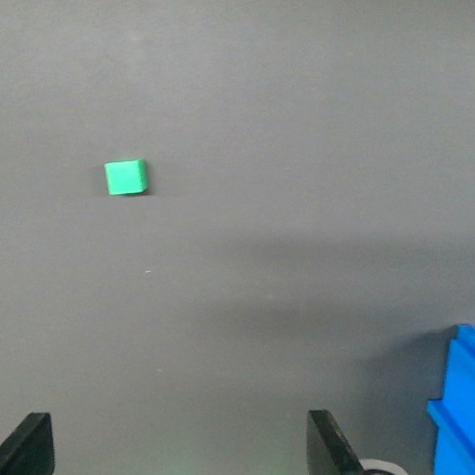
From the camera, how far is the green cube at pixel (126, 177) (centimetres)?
49.0
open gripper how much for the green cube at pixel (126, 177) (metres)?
0.044
